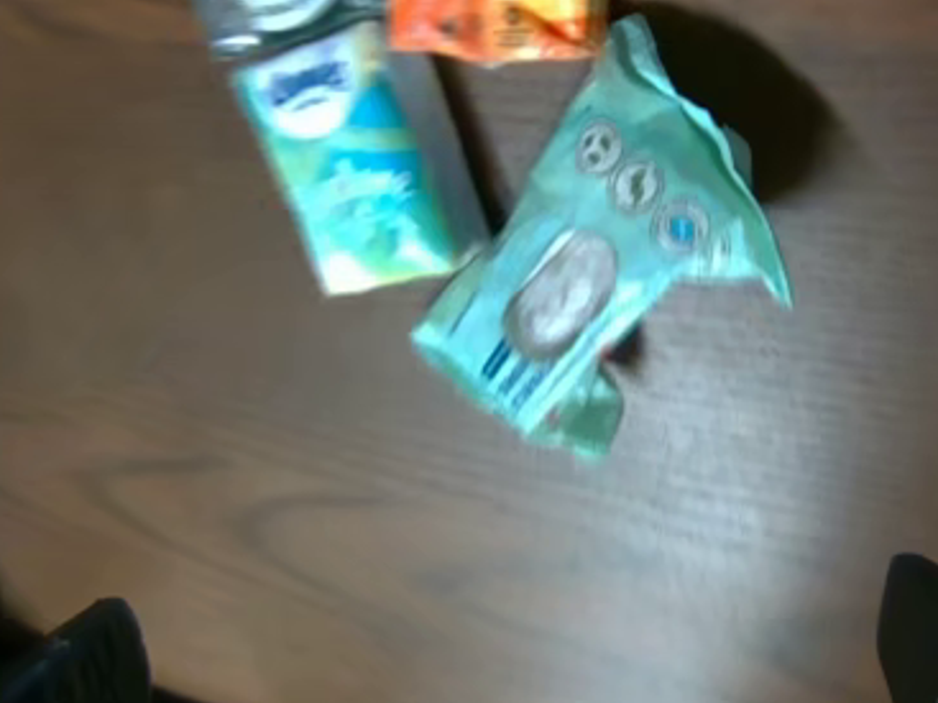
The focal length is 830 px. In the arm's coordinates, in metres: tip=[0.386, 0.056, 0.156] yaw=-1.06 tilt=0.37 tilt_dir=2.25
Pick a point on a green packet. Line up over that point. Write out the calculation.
Green packet: pixel (637, 218)
Where the gripper would land: (681, 250)
Error right in the image: about -0.013 m
Error up in the image: about 0.006 m
Image right, in the arm's axes = (cos(yaw), sin(yaw)) = (cos(-1.06), sin(-1.06)) = (0.489, -0.872)
Image up, in the arm's axes = (-sin(yaw), cos(yaw)) = (0.872, 0.489)
Move = error right * image right + error up * image up = -0.013 * (0.489, -0.872) + 0.006 * (0.872, 0.489) = (-0.001, 0.014) m
Target = tip + move = (0.386, 0.056) + (-0.001, 0.014) = (0.385, 0.070) m
Distance to move = sqrt((-0.001)^2 + 0.014^2) = 0.014 m
Already lined up (within 0.02 m)? 0.014 < 0.02, so yes
